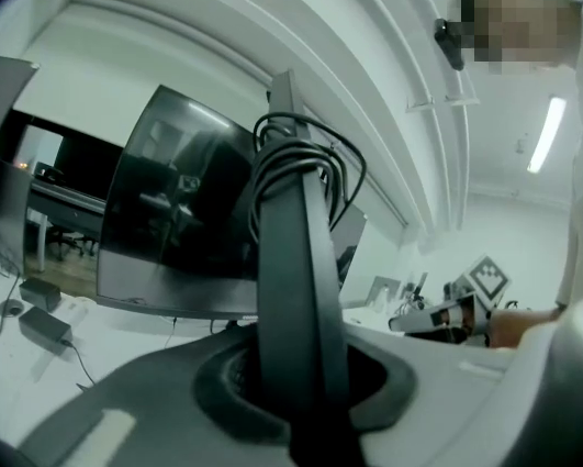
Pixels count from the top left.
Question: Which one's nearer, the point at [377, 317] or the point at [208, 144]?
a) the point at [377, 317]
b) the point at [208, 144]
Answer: b

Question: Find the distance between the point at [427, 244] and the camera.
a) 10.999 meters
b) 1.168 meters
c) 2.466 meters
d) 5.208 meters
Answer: c

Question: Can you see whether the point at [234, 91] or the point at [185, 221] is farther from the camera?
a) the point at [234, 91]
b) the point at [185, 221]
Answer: a

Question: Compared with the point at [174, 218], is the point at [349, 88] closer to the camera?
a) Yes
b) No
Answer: b

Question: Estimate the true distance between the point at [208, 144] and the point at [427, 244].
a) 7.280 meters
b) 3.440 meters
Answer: b

